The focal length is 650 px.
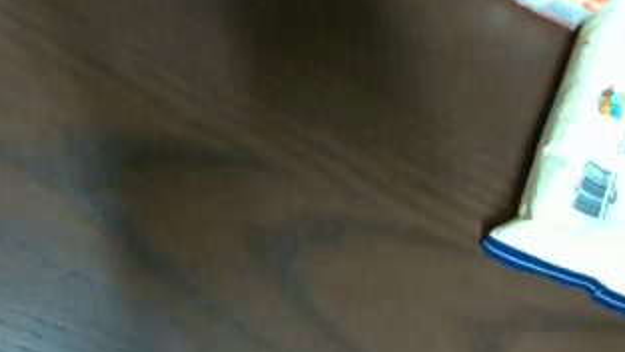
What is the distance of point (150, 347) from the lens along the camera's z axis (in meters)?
0.273

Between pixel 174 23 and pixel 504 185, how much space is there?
0.176 meters

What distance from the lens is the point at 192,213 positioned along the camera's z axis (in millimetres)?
284

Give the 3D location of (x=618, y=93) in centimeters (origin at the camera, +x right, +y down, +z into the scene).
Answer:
(14.3, -3.9, 31.3)

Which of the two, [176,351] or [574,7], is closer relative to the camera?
[176,351]

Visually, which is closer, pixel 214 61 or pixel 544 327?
pixel 214 61

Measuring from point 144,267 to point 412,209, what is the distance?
0.417ft

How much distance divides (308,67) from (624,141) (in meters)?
0.151

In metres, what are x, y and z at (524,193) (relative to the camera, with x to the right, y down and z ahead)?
(0.100, 0.008, 0.311)

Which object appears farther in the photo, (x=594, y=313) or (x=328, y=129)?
(x=594, y=313)

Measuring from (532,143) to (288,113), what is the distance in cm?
12.6

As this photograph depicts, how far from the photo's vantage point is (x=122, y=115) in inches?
11.06

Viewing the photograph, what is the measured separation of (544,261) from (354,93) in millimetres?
118

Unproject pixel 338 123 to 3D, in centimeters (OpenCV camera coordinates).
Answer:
(1.2, -2.4, 30.6)

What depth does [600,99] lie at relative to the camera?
0.312 meters

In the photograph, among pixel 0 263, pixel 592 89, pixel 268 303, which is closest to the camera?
pixel 0 263

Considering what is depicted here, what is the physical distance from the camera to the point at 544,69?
0.339 m

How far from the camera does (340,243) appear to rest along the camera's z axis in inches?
11.82

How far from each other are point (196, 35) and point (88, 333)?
0.139 m

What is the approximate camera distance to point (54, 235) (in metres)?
0.268

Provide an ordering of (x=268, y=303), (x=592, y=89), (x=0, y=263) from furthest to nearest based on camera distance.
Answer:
(x=592, y=89)
(x=268, y=303)
(x=0, y=263)

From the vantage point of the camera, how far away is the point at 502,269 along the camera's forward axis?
1.051 feet

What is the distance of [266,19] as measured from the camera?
0.994 ft
